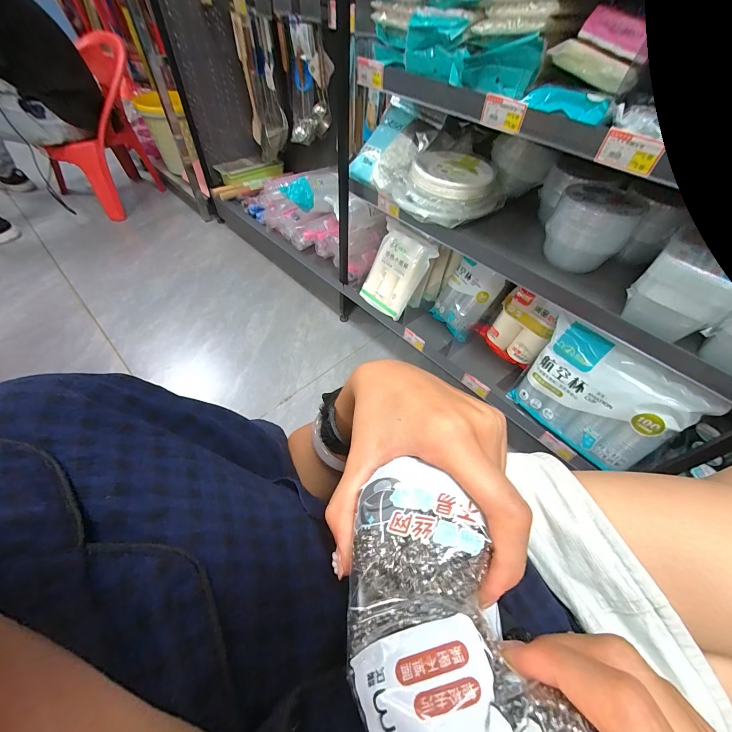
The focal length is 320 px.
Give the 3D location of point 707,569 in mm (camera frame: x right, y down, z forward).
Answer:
(267, 159, 251)

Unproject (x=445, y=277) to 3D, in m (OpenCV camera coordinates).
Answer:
(0.227, -0.254, 0.915)

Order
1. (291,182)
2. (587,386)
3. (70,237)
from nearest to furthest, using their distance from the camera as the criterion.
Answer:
(587,386) < (291,182) < (70,237)

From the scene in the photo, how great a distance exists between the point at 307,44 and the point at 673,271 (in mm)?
1182

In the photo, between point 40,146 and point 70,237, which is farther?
point 70,237

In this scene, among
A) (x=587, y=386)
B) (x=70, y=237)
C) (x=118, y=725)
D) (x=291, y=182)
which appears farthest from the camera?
(x=70, y=237)

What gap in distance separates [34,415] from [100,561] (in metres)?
0.076

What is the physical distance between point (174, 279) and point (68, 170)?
61.1 centimetres

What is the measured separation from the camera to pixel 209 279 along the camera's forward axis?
118.4cm

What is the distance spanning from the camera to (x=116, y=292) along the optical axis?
115.1 centimetres

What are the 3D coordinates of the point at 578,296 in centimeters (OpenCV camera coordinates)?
(39.1, -12.7, 58.8)

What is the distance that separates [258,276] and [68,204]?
825 millimetres

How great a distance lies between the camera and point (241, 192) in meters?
1.231

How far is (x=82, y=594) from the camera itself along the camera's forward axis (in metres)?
0.112

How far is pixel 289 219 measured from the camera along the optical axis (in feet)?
3.388

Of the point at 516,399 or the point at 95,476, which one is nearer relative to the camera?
the point at 95,476

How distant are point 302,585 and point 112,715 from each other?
0.244ft

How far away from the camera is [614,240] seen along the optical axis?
559 millimetres

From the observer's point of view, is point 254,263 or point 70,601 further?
point 254,263

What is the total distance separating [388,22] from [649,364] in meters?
0.809

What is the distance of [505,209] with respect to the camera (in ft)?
2.487

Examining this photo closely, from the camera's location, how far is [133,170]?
4.686 ft

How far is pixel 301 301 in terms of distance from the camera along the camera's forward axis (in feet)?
3.845
